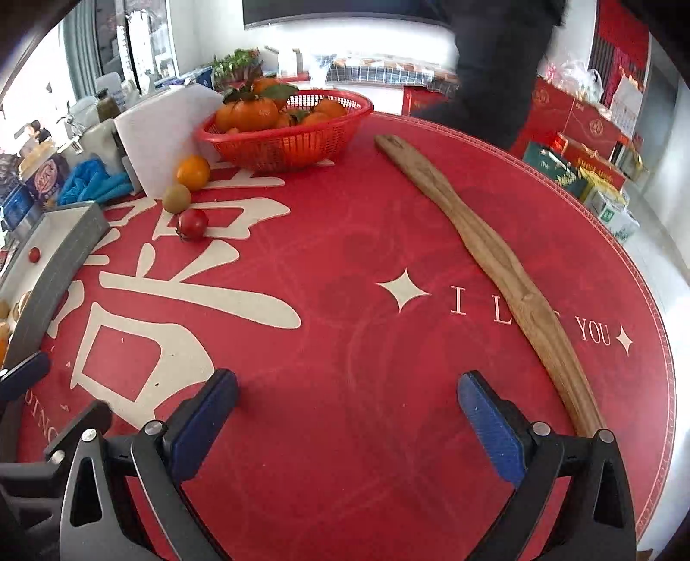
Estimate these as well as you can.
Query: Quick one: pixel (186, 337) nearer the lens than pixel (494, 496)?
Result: No.
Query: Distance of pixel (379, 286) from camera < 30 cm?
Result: Yes.
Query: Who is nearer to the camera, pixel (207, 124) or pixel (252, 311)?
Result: It looks like pixel (252, 311) is nearer.
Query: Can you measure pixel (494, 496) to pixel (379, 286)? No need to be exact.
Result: I get 12 cm.
